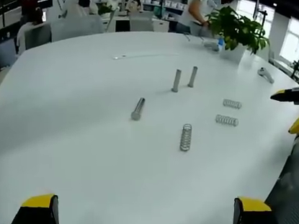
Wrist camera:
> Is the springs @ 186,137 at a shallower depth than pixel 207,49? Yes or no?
yes
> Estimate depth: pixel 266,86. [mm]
577 millimetres
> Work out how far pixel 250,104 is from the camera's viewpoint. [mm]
390 millimetres
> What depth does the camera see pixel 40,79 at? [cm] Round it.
38 centimetres
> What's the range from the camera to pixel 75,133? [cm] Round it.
23 centimetres
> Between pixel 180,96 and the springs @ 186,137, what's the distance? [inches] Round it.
5 inches
